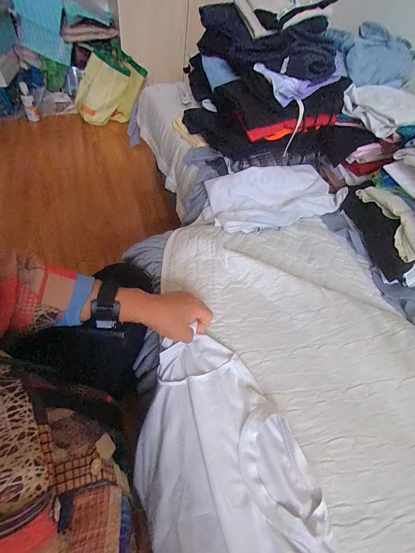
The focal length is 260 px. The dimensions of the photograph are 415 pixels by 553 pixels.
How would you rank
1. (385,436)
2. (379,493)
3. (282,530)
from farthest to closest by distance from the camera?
(385,436)
(379,493)
(282,530)

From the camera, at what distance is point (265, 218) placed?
62.5 centimetres

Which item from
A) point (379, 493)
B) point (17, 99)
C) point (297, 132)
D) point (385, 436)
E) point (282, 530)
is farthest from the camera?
point (17, 99)

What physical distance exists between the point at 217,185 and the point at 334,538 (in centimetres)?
66.2

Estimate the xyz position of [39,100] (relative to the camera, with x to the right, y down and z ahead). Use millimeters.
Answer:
(-1188, -1241, 1852)

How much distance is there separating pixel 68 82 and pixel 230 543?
8.064ft

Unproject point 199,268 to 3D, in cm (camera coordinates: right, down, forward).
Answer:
(-1.6, -1.6, 51.7)

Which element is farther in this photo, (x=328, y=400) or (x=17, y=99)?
(x=17, y=99)

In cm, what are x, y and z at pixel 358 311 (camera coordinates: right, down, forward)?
(28.7, 6.7, 49.8)

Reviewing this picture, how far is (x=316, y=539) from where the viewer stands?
0.306 meters

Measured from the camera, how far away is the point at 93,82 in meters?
1.655

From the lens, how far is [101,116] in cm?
181.7

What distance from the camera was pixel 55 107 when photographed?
185.3cm

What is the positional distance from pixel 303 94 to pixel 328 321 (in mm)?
503

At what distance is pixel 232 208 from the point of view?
645mm

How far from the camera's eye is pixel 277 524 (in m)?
0.314

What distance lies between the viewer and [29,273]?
308 millimetres

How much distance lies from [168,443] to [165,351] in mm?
129

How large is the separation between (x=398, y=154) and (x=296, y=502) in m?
0.645

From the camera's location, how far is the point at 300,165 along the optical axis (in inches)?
27.98

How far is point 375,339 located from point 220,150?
615 mm

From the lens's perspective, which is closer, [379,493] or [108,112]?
[379,493]
